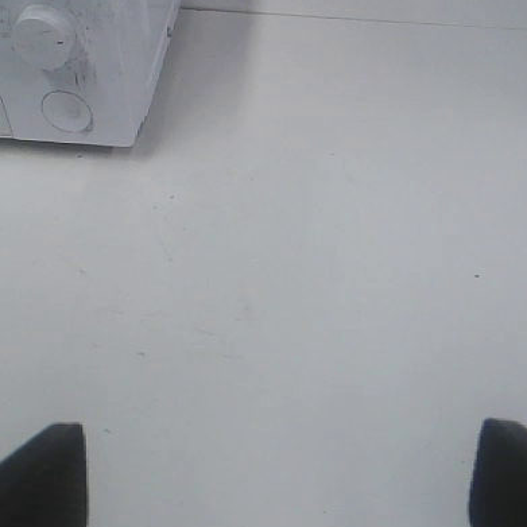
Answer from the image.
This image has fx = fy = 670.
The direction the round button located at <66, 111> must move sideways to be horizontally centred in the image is right.
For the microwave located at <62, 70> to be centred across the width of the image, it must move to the right.
